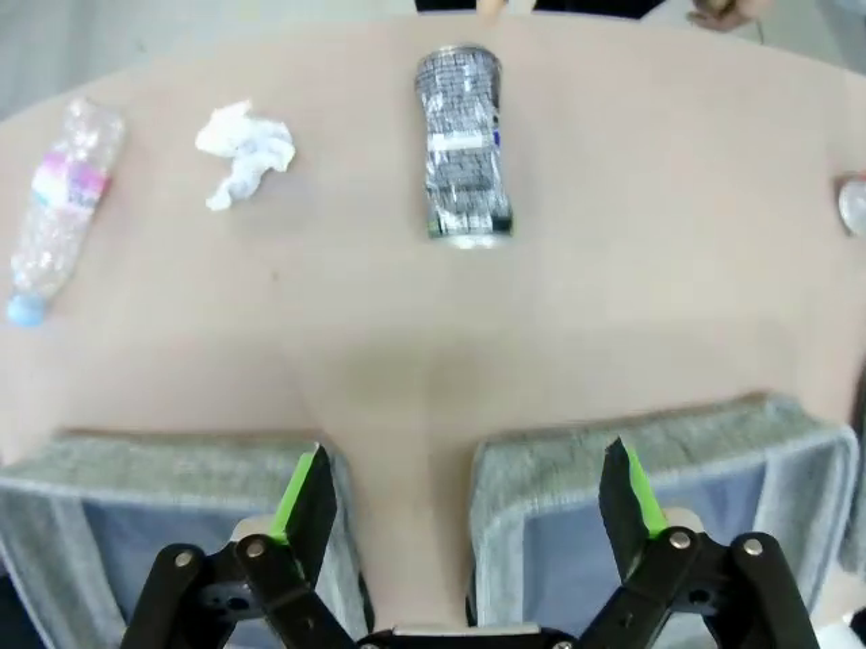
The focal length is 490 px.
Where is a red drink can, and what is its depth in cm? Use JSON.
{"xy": [853, 204], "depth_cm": 30.2}
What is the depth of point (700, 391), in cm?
32.3
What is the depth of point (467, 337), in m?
0.31
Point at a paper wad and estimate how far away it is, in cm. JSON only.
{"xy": [242, 153], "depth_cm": 26.2}
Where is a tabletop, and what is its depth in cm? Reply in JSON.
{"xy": [609, 310], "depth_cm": 31.4}
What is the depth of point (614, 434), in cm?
30.8
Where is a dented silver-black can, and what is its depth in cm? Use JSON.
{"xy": [463, 148], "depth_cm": 25.5}
